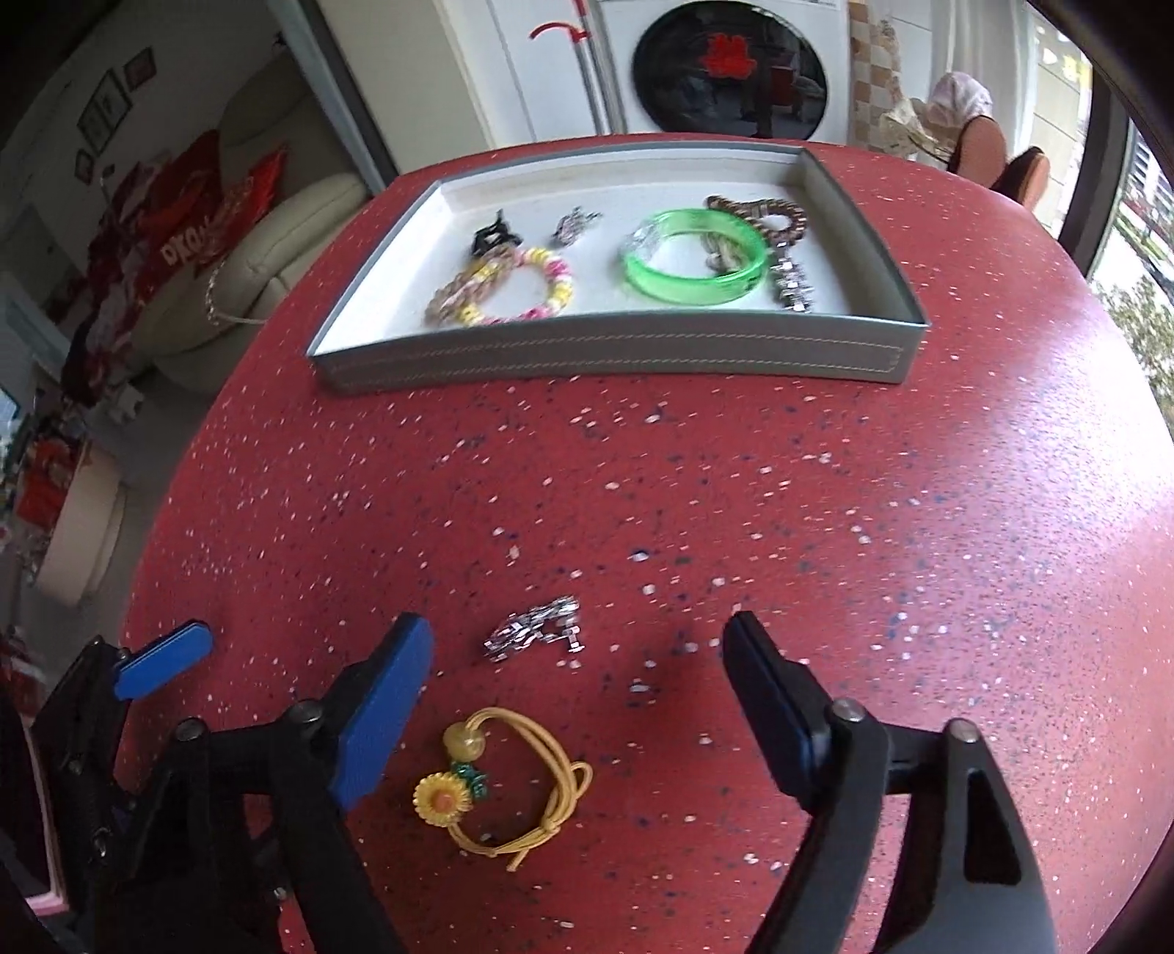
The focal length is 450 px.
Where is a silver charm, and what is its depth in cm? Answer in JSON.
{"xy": [556, 621], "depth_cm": 14.2}
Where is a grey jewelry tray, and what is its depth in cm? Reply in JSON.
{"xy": [866, 326], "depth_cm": 13.6}
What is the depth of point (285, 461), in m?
0.220
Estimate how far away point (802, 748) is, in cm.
6.3
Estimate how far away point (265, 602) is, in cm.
17.8
